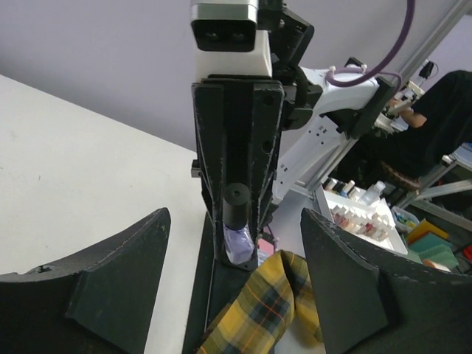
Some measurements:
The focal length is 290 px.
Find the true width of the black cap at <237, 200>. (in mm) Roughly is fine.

~14 millimeters

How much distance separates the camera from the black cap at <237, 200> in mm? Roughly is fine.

~159 millimeters

